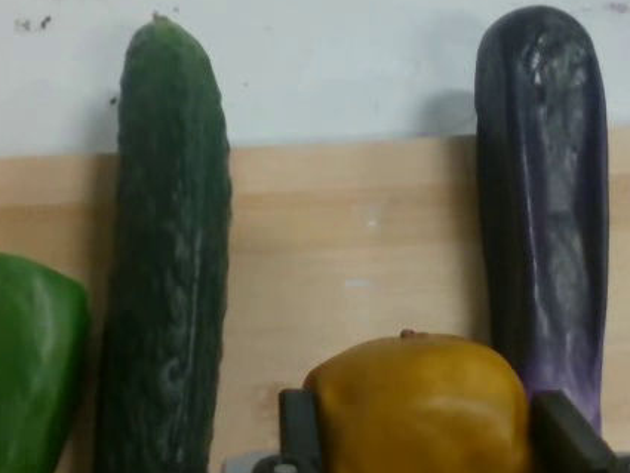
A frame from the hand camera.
The distance from the camera to the long dark-green cucumber @ (165, 276) is 26.2 cm.
The distance from the camera to the glossy purple eggplant @ (546, 187) exceeds that to the rounded orange-yellow bell pepper @ (435, 463) by 15.0 cm.
The camera sees point (400, 39) at a depth of 37.3 cm.
